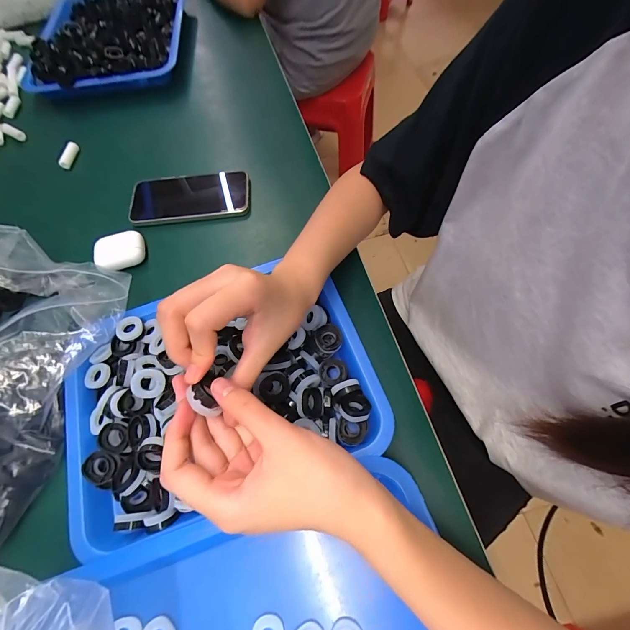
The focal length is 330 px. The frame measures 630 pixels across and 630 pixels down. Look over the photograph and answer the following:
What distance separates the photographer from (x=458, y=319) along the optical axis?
390mm

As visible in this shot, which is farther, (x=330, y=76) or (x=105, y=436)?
(x=330, y=76)

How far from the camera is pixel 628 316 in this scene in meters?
0.206

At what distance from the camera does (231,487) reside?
0.599 ft

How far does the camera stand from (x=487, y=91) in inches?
9.05

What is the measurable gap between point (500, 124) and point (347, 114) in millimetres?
989

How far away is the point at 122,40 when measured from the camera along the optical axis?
0.593 meters

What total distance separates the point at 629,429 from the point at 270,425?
0.230m

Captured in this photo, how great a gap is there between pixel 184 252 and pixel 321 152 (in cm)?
132.9

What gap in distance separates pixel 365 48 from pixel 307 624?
4.096 feet

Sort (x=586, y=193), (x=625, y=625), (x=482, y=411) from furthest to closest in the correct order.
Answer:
(x=625, y=625) > (x=482, y=411) > (x=586, y=193)

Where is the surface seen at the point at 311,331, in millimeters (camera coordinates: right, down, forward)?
(-3, 17, 336)

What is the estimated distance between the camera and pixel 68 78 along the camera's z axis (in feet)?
1.836

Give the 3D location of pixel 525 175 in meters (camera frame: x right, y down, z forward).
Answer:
(0.151, -0.100, 0.236)

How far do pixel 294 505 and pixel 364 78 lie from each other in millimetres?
1223

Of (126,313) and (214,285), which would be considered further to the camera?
(126,313)

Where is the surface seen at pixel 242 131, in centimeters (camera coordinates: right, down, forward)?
(-13.8, -34.7, 62.2)

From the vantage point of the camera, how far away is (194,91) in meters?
0.573

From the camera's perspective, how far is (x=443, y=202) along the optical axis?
33.1cm

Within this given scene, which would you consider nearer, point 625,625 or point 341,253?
point 341,253

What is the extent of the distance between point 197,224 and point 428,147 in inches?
11.71

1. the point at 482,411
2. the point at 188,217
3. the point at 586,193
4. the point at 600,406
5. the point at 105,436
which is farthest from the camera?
the point at 188,217

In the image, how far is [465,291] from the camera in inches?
13.90
